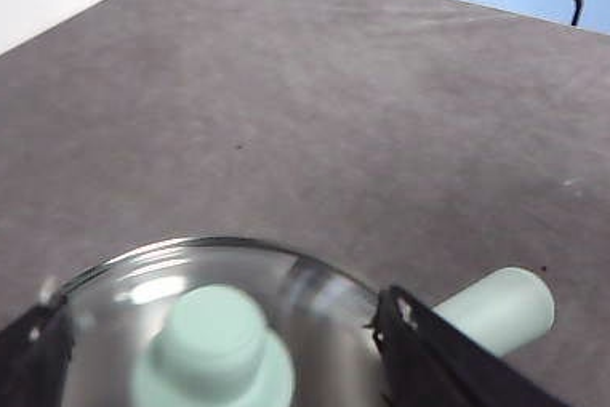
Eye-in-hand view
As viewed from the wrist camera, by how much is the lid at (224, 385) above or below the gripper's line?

7.0 cm down

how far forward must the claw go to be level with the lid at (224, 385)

6.8 cm

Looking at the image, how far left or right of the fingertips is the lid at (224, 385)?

0.1 cm to the left

